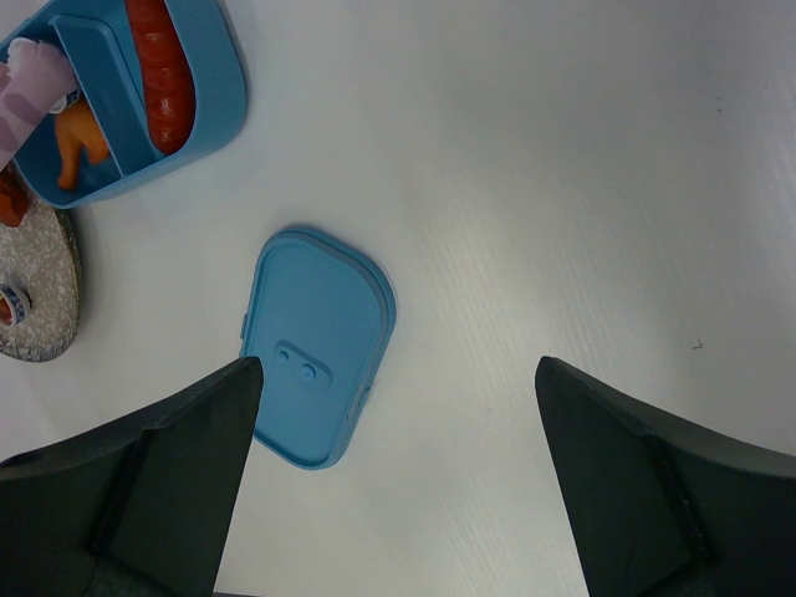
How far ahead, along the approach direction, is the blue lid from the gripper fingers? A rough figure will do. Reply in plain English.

Along the gripper's pointing direction, the blue lid lies ahead of the fingertips by 11 cm.

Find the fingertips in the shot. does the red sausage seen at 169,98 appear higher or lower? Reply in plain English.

In the shot, the red sausage seen at 169,98 appears higher than the fingertips.

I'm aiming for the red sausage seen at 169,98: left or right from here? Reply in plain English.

From the hand's current position, the red sausage seen at 169,98 is to the left.

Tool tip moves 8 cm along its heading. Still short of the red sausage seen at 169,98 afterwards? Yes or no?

Yes.

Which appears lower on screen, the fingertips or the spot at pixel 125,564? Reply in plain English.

The spot at pixel 125,564 is lower in the frame.

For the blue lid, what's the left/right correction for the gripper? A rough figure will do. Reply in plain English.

I need to move sideways to line up with the blue lid, and the move is 5 cm left.

